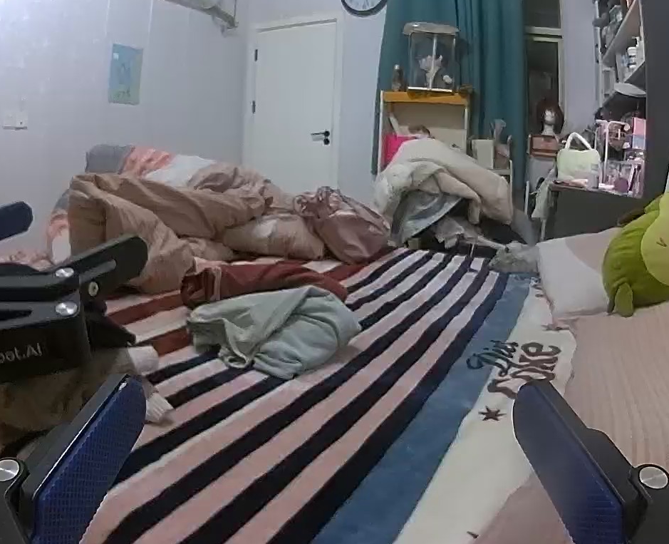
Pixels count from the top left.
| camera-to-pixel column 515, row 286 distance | 1.161 m |
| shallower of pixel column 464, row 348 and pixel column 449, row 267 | Pixel column 464, row 348 |
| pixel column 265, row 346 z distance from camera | 0.703 m |
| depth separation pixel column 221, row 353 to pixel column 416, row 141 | 1.442 m |
